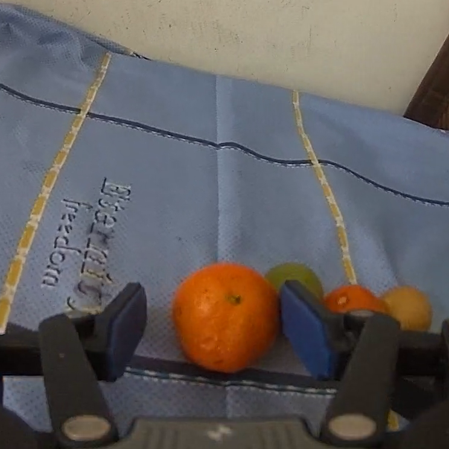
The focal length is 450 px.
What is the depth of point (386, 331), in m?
0.093
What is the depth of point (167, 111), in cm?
30.3
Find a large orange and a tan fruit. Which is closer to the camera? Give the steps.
Large orange: at (226, 315), depth: about 14.3 cm
Tan fruit: at (410, 305), depth: about 18.3 cm
Comparison: 14.3 < 18.3
Closer to the camera: large orange
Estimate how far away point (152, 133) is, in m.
0.278
